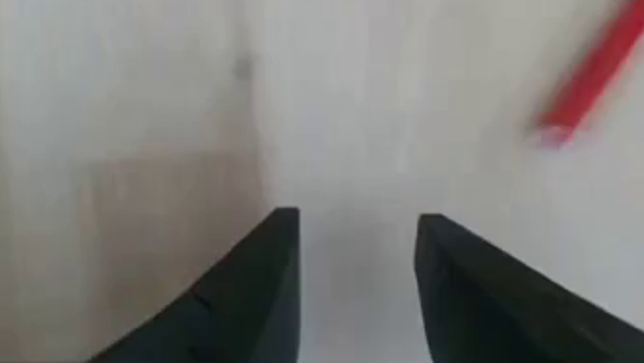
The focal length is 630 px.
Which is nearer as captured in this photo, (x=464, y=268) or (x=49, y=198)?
(x=464, y=268)

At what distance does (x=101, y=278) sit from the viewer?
4.46 inches

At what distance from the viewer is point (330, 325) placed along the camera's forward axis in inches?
4.84

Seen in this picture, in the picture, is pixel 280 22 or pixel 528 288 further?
pixel 280 22

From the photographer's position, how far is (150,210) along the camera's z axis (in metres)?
0.115

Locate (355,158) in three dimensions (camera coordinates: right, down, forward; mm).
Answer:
(6, -5, 124)

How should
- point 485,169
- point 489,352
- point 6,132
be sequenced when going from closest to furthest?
point 489,352, point 6,132, point 485,169

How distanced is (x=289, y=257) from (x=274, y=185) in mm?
28

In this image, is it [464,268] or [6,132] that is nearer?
[464,268]

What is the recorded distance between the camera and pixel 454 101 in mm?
128

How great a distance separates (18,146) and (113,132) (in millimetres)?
17

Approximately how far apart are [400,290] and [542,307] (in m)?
0.051

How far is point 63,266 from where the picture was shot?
4.41 inches

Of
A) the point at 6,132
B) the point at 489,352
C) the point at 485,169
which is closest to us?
the point at 489,352

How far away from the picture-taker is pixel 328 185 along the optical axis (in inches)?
4.82

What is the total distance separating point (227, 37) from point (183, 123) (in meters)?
0.018

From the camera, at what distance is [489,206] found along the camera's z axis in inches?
5.12

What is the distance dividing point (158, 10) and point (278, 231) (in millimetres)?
48

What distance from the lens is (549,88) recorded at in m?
0.133

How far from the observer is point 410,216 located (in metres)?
0.126

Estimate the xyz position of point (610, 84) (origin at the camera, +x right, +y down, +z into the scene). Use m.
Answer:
(0.061, -0.021, 0.136)

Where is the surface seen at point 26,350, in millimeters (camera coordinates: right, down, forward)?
(-53, 30, 111)

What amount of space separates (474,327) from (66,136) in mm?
77
